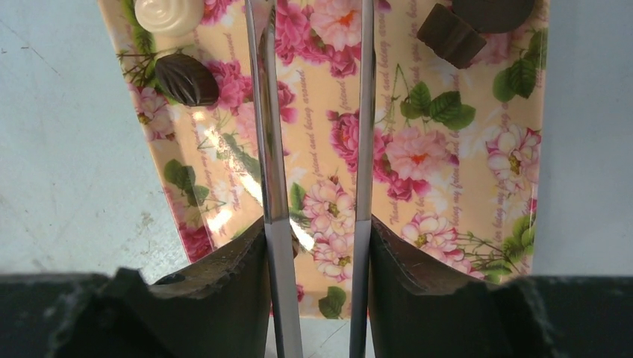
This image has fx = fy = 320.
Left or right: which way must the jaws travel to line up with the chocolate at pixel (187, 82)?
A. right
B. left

B

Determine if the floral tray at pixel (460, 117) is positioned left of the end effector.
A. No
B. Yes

A

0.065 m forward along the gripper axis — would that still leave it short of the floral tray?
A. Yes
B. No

B

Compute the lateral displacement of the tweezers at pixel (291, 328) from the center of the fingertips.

Left 0.009 m

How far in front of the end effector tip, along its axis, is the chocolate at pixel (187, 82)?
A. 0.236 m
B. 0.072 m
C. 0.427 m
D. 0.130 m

B

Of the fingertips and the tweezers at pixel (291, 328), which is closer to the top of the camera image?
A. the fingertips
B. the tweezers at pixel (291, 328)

A

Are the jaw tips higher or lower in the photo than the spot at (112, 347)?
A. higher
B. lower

A

